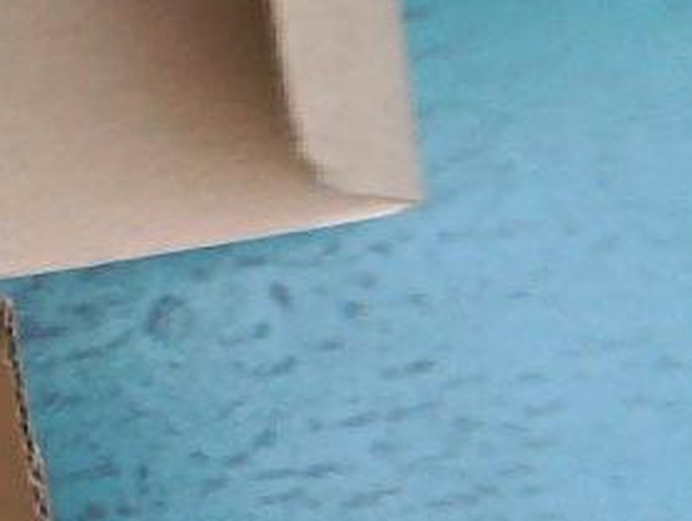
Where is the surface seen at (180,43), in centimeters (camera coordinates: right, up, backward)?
(-3.4, 4.5, -25.6)

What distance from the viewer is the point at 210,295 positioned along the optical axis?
0.26 metres

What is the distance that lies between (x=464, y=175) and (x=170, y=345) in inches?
2.93

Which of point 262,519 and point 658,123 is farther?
point 658,123

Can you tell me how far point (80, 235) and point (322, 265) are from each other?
0.170ft

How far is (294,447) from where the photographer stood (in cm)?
26.0

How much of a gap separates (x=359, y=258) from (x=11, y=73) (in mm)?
82

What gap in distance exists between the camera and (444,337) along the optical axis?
0.892 ft

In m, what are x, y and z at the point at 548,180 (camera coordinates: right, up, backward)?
(0.044, 0.017, -0.281)

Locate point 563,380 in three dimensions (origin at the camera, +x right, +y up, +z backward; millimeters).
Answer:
(47, -27, -281)

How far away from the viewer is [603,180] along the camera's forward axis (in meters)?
0.28

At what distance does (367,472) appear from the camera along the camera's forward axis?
26.5 cm

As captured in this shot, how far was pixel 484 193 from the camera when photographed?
10.86 inches

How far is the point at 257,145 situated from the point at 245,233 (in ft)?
0.06

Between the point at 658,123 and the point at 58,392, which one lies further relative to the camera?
the point at 658,123

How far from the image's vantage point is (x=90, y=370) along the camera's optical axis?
0.809ft

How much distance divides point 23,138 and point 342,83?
2.70 inches

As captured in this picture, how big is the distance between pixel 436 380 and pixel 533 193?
46 mm

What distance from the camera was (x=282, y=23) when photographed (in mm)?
262

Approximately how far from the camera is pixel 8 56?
0.798ft
